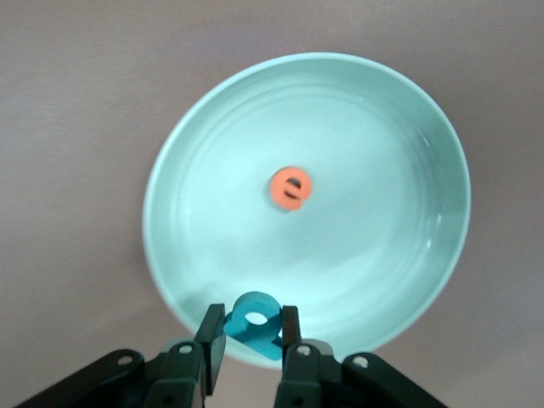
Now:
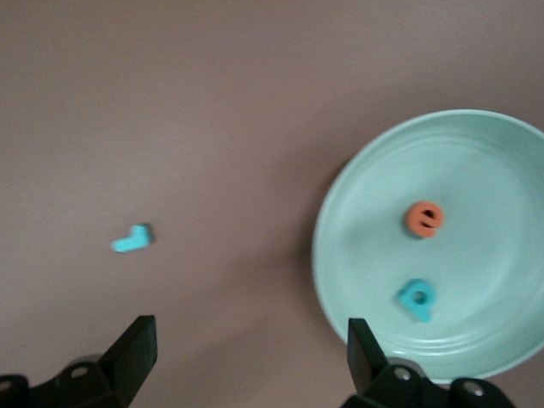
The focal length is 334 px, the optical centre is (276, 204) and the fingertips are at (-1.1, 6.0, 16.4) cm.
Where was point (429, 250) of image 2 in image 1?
[298, 224]
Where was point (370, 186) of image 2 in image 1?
[215, 158]
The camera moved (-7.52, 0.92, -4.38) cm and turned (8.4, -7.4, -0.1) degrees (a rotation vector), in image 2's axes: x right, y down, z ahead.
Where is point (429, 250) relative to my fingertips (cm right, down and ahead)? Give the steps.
In image 1: (298, 224)
Lens distortion: small
Without the rotation = (298, 224) rotated by (-8.4, 7.4, 0.1) degrees = (343, 275)
Shift in x = 343 − 429 = -86 px
Pixels from centre = 343 − 276 = 67 px
Depth = (focal length × move right − pixels from centre × move ahead) / shift = (334 × (-7.52) − 67 × (-4.38)) / (-86) = (-2511.68 − (-293.46)) / (-86) = -2218.22 / (-86) = 25.8 cm
Right of the camera = (x − centre x) × depth / focal length = (429 − 276) × 25.8 / 334 = 11.8 cm
Down from the camera = (y − centre y) × depth / focal length = (250 − 204) × 25.8 / 334 = 3.6 cm
Offset = (right, down, depth) − fingertips = (11.8, 3.6, 25.8) − (-1.1, 6.0, 16.4) = (12.9, -2.4, 9.4) cm
Between the fingers? no
